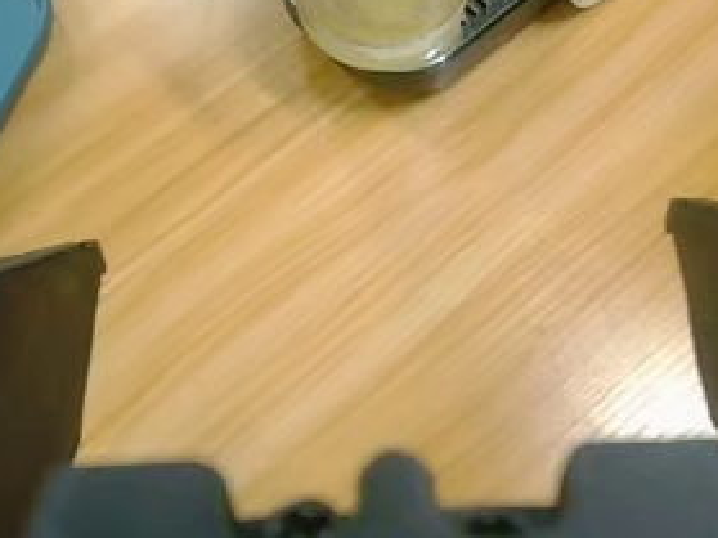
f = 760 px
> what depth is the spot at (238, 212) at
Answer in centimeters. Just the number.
29.2
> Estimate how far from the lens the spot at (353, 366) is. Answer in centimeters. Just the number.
27.0
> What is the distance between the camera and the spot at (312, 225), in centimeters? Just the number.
29.0
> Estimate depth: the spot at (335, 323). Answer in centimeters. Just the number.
27.6
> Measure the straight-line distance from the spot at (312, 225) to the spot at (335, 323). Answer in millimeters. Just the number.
40
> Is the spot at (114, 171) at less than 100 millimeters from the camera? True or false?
false
